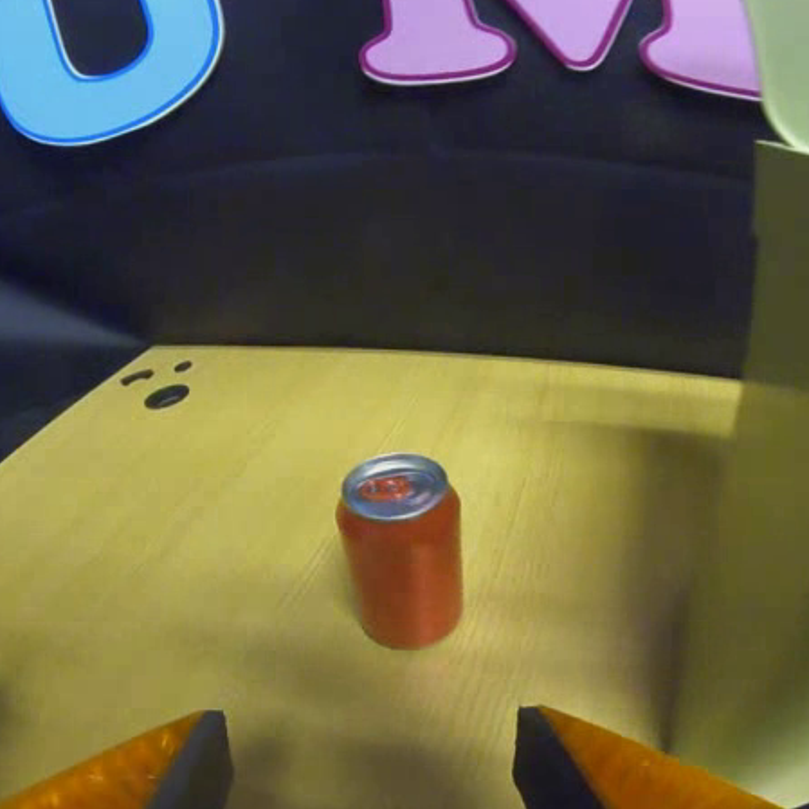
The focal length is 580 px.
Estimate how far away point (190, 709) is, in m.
0.320
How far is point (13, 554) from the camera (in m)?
0.479
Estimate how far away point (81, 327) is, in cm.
70.6
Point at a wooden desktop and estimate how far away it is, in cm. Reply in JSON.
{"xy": [74, 572], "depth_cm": 44.5}
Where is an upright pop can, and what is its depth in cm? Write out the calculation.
Location: (402, 550)
Endpoints: (344, 554), (459, 550)
Apparent size = √((459 - 344)² + (554 - 550)²) = 115 px
Actual size ≈ 5.8 cm
Distance = focal length · actual size / apparent size = 580 · 5.8 / 115 = 29.3 cm
